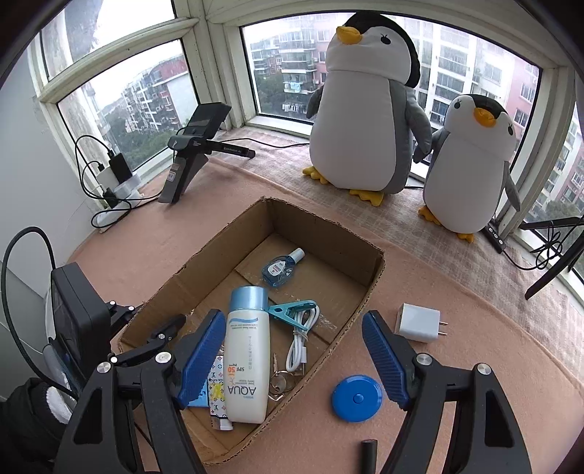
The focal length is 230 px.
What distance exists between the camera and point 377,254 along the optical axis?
214mm

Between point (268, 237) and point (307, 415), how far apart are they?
226 millimetres

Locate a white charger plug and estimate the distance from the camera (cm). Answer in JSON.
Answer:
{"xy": [420, 323], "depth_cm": 20.0}

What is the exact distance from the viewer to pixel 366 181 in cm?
32.0

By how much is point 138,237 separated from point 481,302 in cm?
55.2

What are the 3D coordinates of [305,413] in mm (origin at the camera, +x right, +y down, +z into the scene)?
(12, 159, 172)

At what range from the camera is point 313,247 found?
0.907 feet

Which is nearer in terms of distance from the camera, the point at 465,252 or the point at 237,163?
the point at 465,252

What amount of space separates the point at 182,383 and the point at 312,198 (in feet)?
1.097

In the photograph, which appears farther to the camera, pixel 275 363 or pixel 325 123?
pixel 325 123

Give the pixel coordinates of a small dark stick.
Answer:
(368,456)

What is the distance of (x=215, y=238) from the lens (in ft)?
0.782

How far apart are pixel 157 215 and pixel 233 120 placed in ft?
1.253

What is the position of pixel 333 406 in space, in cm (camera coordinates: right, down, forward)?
(3.7, 14.8, 16.9)

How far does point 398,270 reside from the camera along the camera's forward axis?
0.875 feet

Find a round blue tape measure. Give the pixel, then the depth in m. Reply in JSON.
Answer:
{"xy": [357, 398], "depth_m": 0.169}

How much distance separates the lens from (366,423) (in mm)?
160

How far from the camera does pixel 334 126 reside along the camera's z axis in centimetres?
27.6

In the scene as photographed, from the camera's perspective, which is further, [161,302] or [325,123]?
[325,123]

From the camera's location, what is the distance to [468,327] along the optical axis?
206 millimetres
